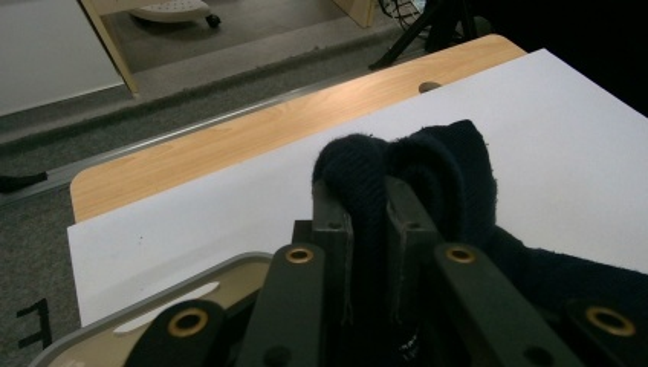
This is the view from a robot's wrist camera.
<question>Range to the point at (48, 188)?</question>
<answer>107.6 cm</answer>
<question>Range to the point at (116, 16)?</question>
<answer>164.3 cm</answer>
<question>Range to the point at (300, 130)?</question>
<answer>49.2 cm</answer>
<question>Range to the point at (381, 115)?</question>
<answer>49.1 cm</answer>
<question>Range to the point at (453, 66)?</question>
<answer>60.6 cm</answer>
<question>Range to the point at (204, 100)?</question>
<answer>136.5 cm</answer>
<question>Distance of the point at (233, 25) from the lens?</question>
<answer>165.9 cm</answer>
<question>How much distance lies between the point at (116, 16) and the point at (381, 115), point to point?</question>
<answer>176.6 cm</answer>
